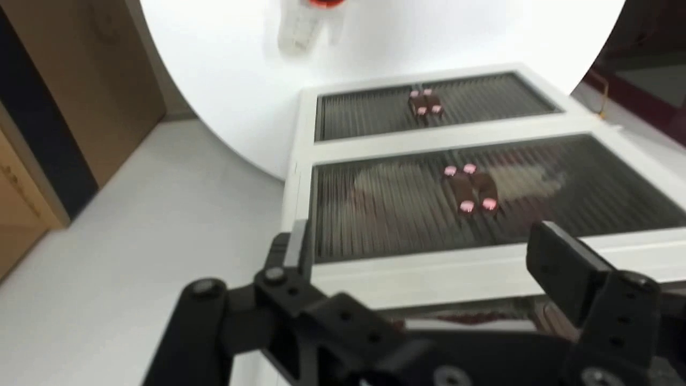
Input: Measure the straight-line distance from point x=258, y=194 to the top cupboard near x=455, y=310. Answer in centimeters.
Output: It's about 82.7 cm.
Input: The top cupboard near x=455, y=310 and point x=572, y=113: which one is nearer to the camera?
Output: The closer one is the top cupboard near x=455, y=310.
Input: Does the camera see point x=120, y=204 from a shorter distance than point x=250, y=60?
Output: no
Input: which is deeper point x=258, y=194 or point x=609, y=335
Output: point x=258, y=194
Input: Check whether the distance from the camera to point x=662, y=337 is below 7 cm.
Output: no
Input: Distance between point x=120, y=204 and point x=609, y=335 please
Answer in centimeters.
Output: Just about 130.1 cm.
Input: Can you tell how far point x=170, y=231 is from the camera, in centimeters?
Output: Its depth is about 103.3 cm.
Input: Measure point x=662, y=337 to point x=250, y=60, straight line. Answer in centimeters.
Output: About 78.9 cm.
